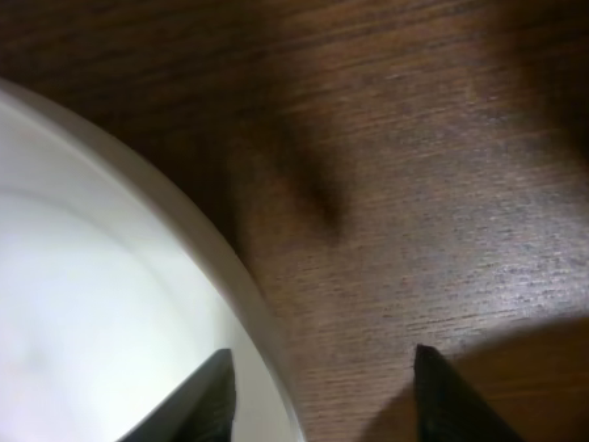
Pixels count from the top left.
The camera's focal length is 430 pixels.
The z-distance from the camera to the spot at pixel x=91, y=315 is 0.142 m.
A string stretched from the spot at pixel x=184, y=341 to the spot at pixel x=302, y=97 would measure 0.086 m.
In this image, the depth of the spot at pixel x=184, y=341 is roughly 0.140 m.
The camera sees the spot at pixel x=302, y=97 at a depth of 0.113 m.
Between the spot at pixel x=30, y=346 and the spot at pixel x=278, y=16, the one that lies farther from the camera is the spot at pixel x=30, y=346.
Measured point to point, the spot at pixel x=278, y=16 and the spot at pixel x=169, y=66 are 0.032 m apart.
